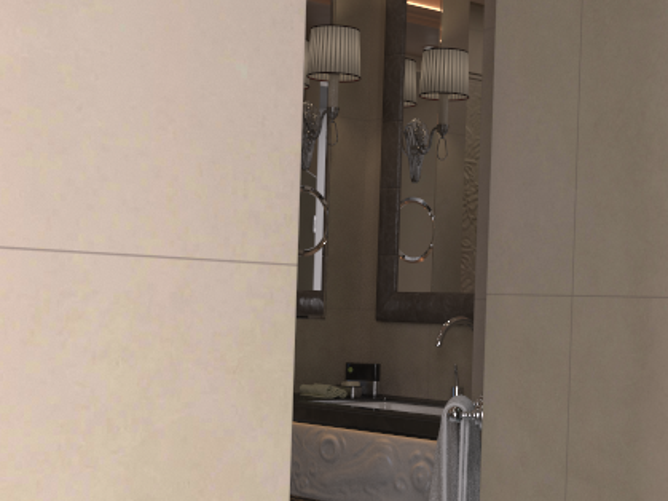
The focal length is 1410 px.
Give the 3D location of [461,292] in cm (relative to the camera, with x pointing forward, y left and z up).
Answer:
(439, -40, -13)

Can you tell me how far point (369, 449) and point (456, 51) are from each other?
1328 millimetres

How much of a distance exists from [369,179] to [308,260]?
369 millimetres

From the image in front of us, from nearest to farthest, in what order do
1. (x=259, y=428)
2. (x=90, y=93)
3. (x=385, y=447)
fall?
(x=90, y=93) → (x=259, y=428) → (x=385, y=447)

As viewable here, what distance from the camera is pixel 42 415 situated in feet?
3.50

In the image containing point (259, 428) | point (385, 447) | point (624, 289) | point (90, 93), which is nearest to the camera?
point (90, 93)

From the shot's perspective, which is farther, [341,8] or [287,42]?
[341,8]

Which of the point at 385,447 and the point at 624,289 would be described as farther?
the point at 385,447

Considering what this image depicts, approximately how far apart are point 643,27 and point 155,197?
4.24 feet

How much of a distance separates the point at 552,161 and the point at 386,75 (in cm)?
240

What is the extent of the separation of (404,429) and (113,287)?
2732mm

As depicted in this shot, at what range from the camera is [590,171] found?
7.50ft

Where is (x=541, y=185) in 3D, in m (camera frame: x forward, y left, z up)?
(2.37, -0.35, 0.11)

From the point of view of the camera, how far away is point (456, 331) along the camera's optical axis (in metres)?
4.43

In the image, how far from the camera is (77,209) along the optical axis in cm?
109

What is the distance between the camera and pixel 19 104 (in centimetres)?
106

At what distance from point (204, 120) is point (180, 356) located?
0.19 metres

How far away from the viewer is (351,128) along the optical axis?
4.79m

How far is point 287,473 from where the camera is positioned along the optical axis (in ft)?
3.95

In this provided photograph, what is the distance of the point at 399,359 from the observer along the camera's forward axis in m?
4.64

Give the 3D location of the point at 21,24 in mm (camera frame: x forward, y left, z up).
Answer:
(1064, 228, 165)

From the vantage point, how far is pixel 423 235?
4550 millimetres

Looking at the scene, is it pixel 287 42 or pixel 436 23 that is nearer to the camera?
pixel 287 42
